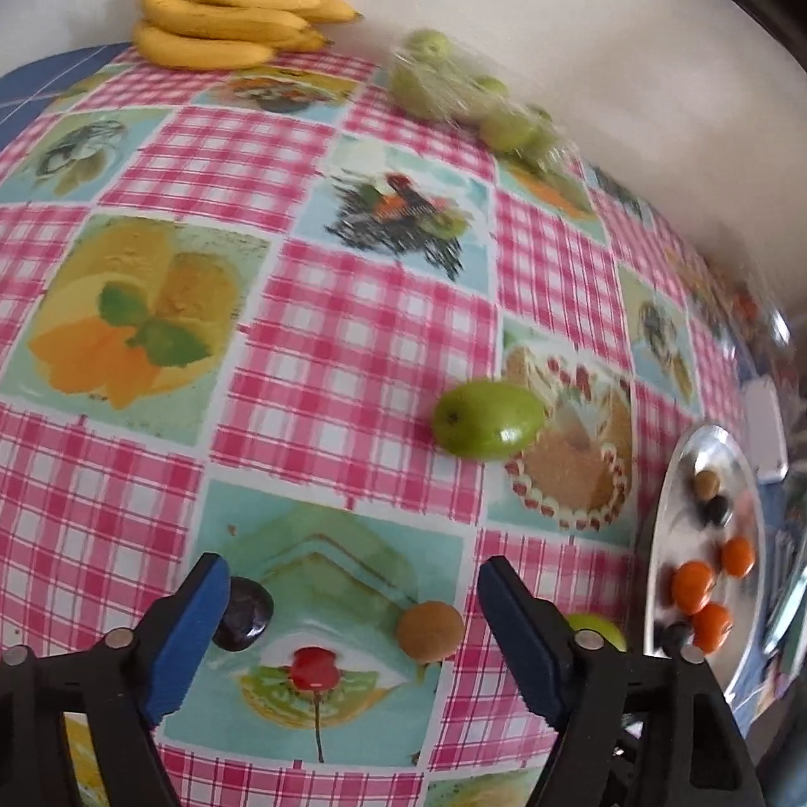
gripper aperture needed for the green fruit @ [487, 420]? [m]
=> 0.035
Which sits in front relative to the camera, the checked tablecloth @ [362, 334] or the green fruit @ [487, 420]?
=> green fruit
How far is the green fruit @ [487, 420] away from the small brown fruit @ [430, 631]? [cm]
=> 8.6
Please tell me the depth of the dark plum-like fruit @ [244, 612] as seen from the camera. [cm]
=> 13.4
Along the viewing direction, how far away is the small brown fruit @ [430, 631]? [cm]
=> 14.0
